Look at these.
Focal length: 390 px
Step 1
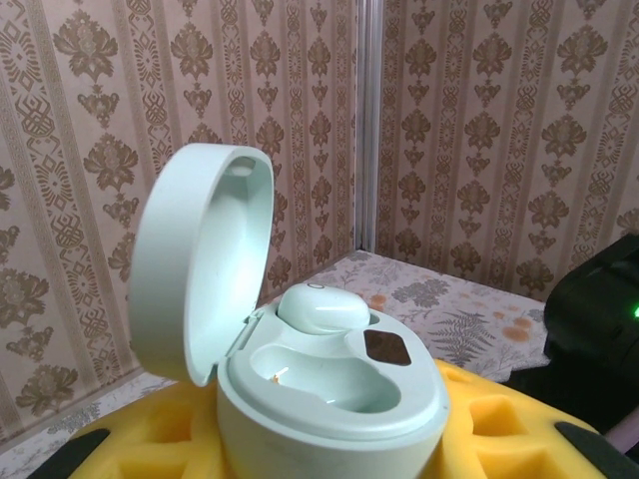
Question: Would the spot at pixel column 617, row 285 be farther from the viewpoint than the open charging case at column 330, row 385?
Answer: Yes

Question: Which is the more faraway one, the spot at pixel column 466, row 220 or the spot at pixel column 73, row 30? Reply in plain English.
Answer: Between the spot at pixel column 466, row 220 and the spot at pixel column 73, row 30, the greater distance from the camera belongs to the spot at pixel column 466, row 220.

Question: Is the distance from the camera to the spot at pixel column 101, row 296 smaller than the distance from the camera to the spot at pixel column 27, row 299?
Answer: No

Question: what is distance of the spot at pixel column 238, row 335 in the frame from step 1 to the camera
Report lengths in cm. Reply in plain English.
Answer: From the look of it, the spot at pixel column 238, row 335 in the frame from step 1 is 7.9 cm from the camera.

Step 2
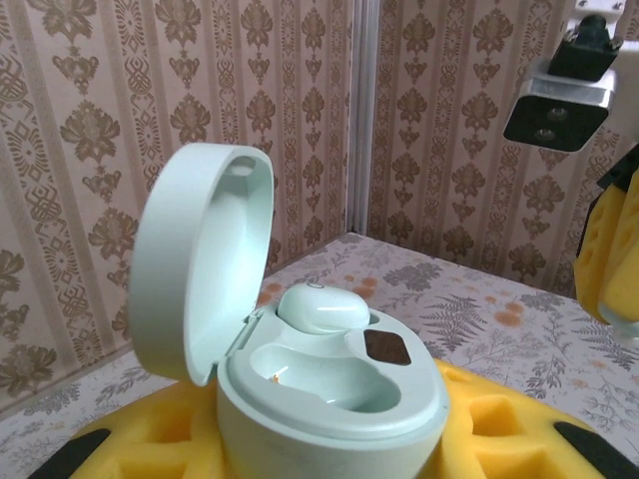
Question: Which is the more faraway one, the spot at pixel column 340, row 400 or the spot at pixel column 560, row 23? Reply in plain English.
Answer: Checking the spot at pixel column 340, row 400 against the spot at pixel column 560, row 23, the farther from the camera turns out to be the spot at pixel column 560, row 23.

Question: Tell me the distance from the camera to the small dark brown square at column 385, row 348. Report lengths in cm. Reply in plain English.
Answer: The distance from the camera to the small dark brown square at column 385, row 348 is 7.6 cm.

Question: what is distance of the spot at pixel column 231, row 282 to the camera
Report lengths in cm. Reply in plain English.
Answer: In this image, the depth of the spot at pixel column 231, row 282 is roughly 9.2 cm.

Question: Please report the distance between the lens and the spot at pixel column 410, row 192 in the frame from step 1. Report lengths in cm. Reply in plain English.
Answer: The estimated depth of the spot at pixel column 410, row 192 in the frame from step 1 from the camera is 89.4 cm.

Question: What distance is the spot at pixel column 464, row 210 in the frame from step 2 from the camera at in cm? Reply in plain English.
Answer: The scene depth at the spot at pixel column 464, row 210 in the frame from step 2 is 81.3 cm.

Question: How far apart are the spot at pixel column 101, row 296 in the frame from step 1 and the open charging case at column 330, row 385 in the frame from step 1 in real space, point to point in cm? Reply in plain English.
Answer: From the spot at pixel column 101, row 296 in the frame from step 1 to the open charging case at column 330, row 385 in the frame from step 1 it is 55.7 cm.

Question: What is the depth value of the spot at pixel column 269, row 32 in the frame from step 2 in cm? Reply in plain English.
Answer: The spot at pixel column 269, row 32 in the frame from step 2 sits 64.3 cm from the camera.

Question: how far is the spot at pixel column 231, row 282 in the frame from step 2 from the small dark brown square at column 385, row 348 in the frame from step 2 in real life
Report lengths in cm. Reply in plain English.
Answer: A straight line from the small dark brown square at column 385, row 348 in the frame from step 2 to the spot at pixel column 231, row 282 in the frame from step 2 would be 3.9 cm long.

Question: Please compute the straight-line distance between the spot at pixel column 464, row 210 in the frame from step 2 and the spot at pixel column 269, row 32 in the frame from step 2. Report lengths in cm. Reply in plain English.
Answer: Straight-line distance, the spot at pixel column 464, row 210 in the frame from step 2 to the spot at pixel column 269, row 32 in the frame from step 2: 50.7 cm.

